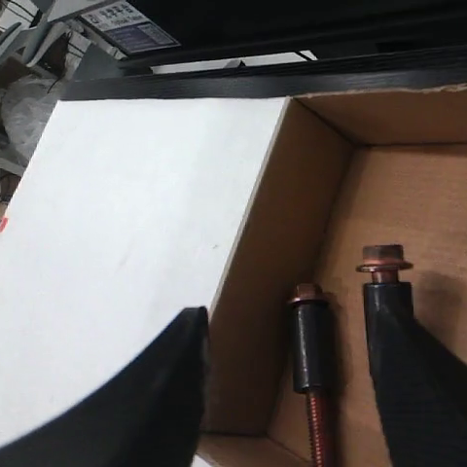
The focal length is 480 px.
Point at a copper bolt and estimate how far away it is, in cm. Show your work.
Location: (383, 260)
Edges: (360, 265), (407, 262)
Size in pixels = sqrt((407 - 360)^2 + (265 - 262)^2) = 47 px
Physical size ≈ 1.7 cm
Depth = focal length * physical size / size in pixels = 480 * 1.7 / 47 = 17.4 cm
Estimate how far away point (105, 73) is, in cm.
144.3
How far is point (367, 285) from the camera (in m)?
0.18
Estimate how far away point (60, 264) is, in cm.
42.9
